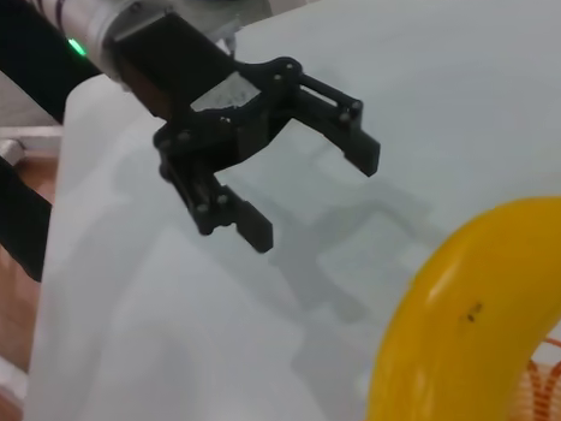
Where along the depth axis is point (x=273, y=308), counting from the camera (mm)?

435 mm

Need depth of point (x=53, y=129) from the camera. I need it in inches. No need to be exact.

78 in

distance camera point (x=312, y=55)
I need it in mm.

631 mm

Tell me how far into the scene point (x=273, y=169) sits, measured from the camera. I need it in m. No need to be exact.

0.53 m

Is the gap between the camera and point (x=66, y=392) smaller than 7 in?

No

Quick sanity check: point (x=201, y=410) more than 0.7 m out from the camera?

No

